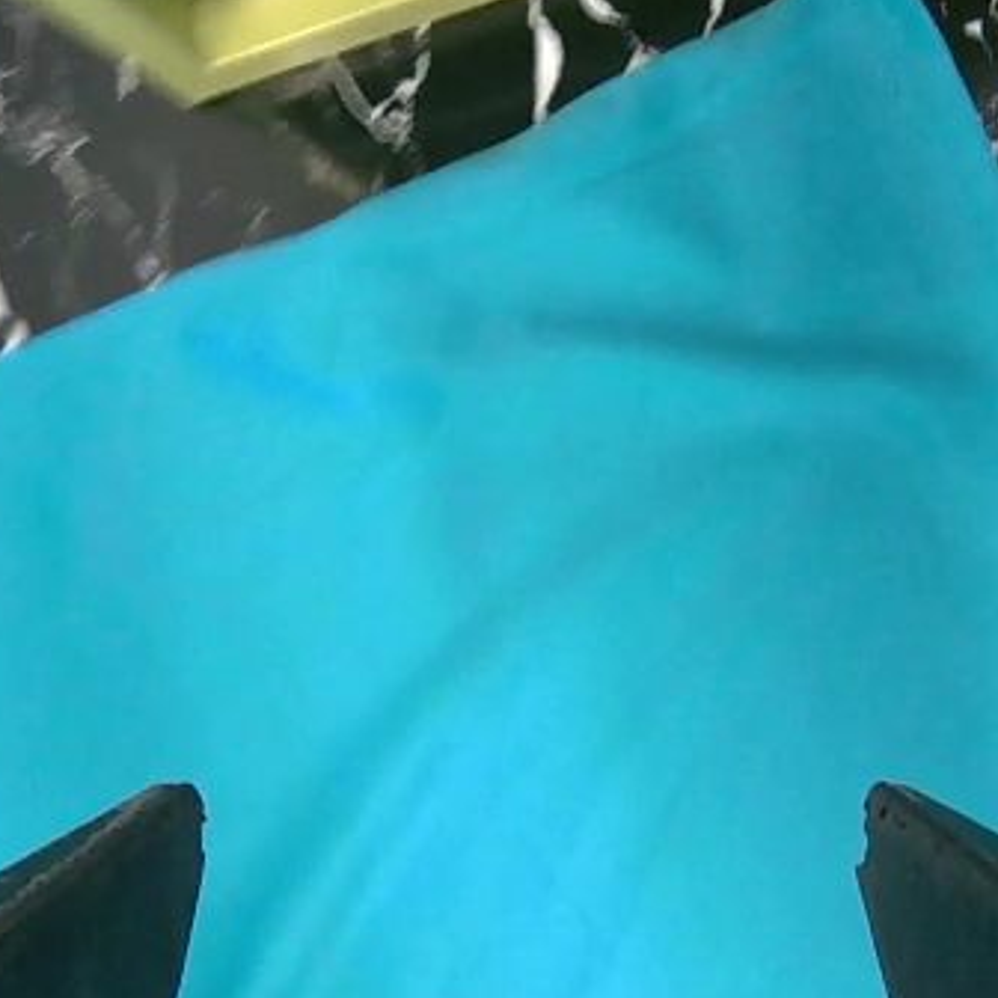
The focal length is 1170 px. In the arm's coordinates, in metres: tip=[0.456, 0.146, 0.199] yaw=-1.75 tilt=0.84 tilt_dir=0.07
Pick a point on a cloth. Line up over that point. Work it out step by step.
Cloth: at (601, 506)
Where the gripper would land: (706, 686)
Error right in the picture ~ -0.029 m
Error up in the picture ~ 0.051 m
Picture right, in the arm's axes = (cos(yaw), sin(yaw)) = (cos(-1.75), sin(-1.75)) = (-0.178, -0.984)
Picture up, in the arm's axes = (-sin(yaw), cos(yaw)) = (0.984, -0.178)
Move = error right * picture right + error up * picture up = -0.029 * (-0.178, -0.984) + 0.051 * (0.984, -0.178) = (0.055, 0.019) m
New position = tip + move = (0.456, 0.146) + (0.055, 0.019) = (0.511, 0.165) m
Distance to move = sqrt(0.055**2 + 0.019**2) = 0.058 m
Lined up before moving (within 0.02 m)? 0.058 >= 0.02, so no
